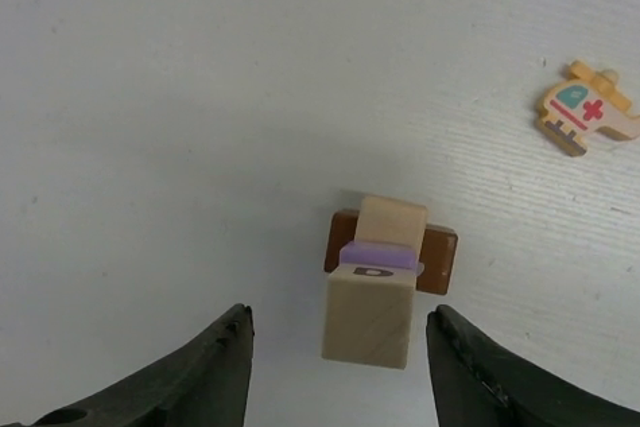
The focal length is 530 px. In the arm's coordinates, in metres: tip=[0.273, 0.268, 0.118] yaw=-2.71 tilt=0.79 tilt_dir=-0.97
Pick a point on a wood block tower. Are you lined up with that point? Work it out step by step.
Wood block tower: at (371, 297)
Going straight down, the gripper lands at: (356, 293)
Error right in the picture ≈ 0.005 m
Error up in the picture ≈ -0.001 m
Picture right, in the arm's axes = (cos(yaw), sin(yaw)) = (cos(-2.71), sin(-2.71)) = (-0.908, -0.418)
Picture up, in the arm's axes = (-sin(yaw), cos(yaw)) = (0.418, -0.908)
Move = error right × picture right + error up × picture up = 0.005 × (-0.908, -0.418) + (-0.001) × (0.418, -0.908) = (-0.005, -0.001) m
Target = tip + move = (0.273, 0.268) + (-0.005, -0.001) = (0.268, 0.267) m
Length of the move = √((-0.005)² + (-0.001)²) = 0.005 m
Lined up (within 0.02 m)? 0.005 < 0.02, so yes
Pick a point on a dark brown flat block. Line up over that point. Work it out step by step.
Dark brown flat block: at (442, 259)
Going straight down, the gripper lands at: (356, 293)
Error right in the picture ≈ 0.030 m
Error up in the picture ≈ 0.004 m
Picture right, in the arm's axes = (cos(yaw), sin(yaw)) = (cos(-2.71), sin(-2.71)) = (-0.908, -0.418)
Picture up, in the arm's axes = (-sin(yaw), cos(yaw)) = (0.418, -0.908)
Move = error right × picture right + error up × picture up = 0.030 × (-0.908, -0.418) + 0.004 × (0.418, -0.908) = (-0.026, -0.016) m
Target = tip + move = (0.273, 0.268) + (-0.026, -0.016) = (0.247, 0.252) m
Length of the move = √((-0.026)² + (-0.016)²) = 0.031 m
Lined up before moving (within 0.02 m)? 0.031 ≥ 0.02, so no
